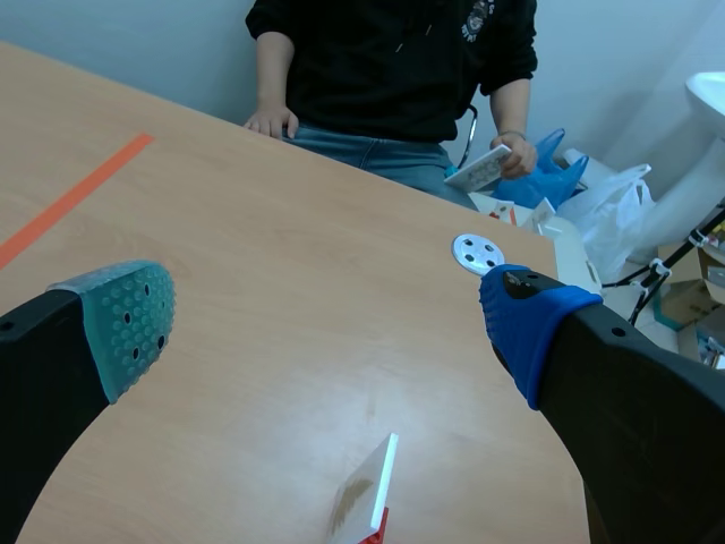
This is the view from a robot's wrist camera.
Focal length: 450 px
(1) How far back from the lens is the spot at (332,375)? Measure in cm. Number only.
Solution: 42
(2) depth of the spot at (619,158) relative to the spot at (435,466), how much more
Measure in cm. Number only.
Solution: 179
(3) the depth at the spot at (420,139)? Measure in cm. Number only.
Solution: 95
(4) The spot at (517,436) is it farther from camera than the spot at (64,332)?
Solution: yes
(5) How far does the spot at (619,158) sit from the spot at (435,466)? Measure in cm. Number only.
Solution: 226
